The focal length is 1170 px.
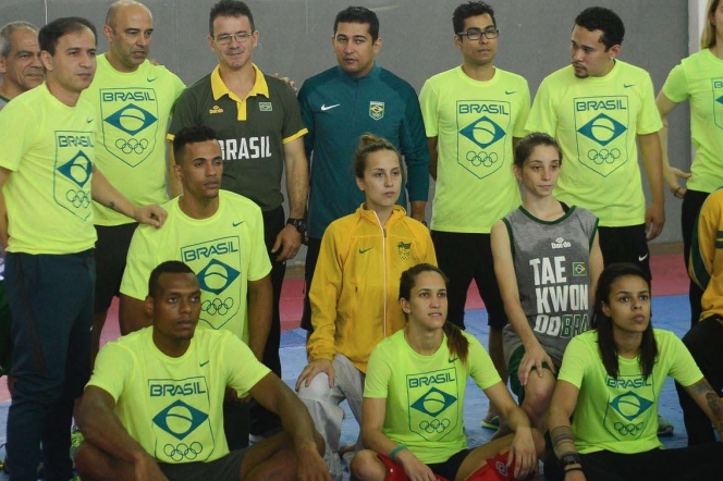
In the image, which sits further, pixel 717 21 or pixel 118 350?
pixel 717 21

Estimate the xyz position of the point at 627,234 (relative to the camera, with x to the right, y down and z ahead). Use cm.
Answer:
(121, -3, 532)

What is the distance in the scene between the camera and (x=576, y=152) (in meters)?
5.30

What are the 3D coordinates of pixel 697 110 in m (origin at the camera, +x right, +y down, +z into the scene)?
(1.59, -0.62, 5.53)

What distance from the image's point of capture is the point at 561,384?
449 cm

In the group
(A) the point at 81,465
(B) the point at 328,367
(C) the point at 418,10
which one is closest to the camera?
(A) the point at 81,465

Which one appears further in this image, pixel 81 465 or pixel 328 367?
pixel 328 367

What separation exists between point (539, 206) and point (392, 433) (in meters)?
1.15

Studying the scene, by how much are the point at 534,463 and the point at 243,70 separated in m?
2.13

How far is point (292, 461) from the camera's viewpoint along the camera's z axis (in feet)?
13.4

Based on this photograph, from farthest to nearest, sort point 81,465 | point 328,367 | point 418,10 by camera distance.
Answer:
point 418,10
point 328,367
point 81,465

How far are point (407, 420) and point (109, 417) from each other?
120 centimetres

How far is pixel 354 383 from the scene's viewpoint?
4.80 m

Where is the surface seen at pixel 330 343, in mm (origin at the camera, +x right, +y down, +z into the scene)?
(-128, 424, 4866)

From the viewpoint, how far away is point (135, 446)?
3899 millimetres

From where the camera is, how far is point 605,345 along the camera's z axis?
4.55 m

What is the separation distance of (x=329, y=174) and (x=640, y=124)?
1.46 m

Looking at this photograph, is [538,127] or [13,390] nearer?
[13,390]

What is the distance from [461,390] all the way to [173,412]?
1.13 meters

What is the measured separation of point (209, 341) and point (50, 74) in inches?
46.3

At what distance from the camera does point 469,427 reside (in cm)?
572

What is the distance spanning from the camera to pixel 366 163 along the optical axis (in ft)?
16.1

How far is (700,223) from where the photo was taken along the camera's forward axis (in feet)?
16.7
